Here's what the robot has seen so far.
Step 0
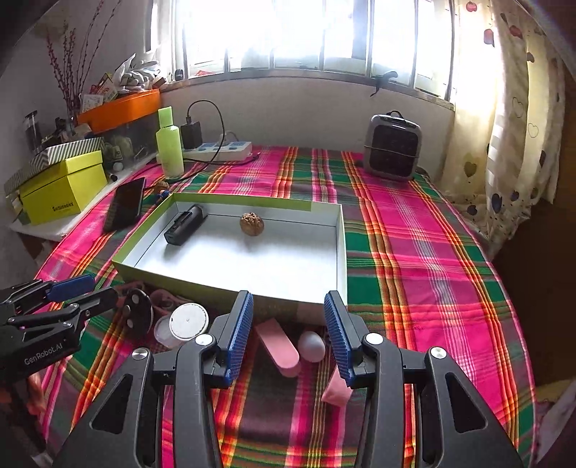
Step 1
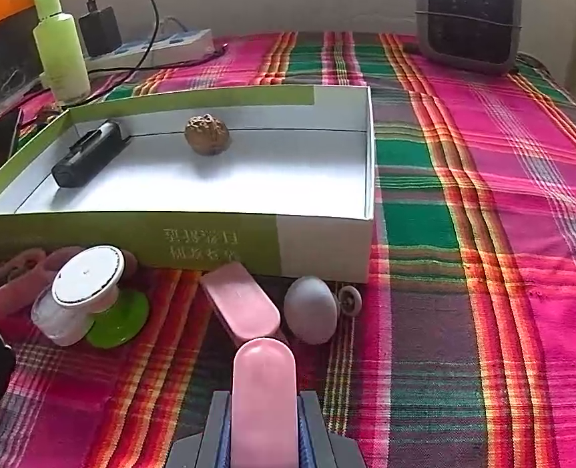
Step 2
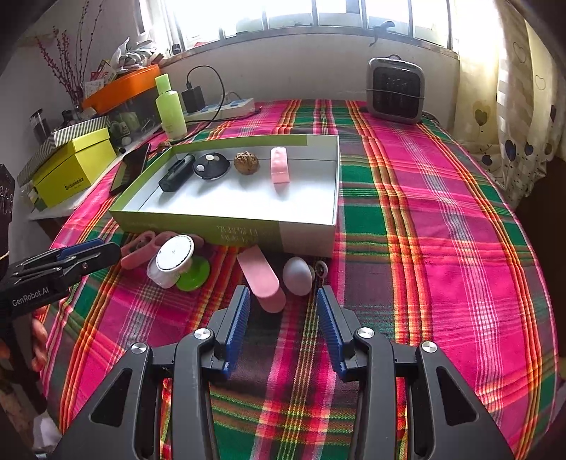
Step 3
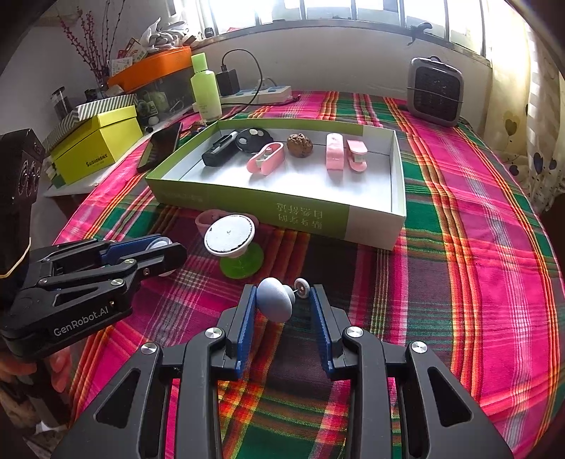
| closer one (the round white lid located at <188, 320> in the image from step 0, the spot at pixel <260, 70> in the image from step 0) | round white lid located at <188, 320> in the image from step 0 |
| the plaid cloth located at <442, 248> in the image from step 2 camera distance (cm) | 15.2 |
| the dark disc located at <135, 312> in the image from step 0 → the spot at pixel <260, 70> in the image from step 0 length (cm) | 64.6 |
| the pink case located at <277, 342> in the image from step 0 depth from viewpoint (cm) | 15.1 |
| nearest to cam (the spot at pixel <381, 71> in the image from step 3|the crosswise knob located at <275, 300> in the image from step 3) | crosswise knob located at <275, 300> in the image from step 3 |
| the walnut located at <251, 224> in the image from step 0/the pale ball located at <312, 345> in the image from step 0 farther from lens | walnut |
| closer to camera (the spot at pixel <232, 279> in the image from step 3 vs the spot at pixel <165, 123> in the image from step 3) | spot at pixel <232, 279> in the image from step 3 |
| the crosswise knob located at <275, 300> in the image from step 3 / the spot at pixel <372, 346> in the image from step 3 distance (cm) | 5.3 |
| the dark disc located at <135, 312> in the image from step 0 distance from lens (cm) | 16.3 |
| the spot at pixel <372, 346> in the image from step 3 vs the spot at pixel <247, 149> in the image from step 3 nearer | spot at pixel <372, 346> in the image from step 3 |
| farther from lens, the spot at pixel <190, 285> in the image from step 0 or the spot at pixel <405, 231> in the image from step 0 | spot at pixel <405, 231> in the image from step 0 |
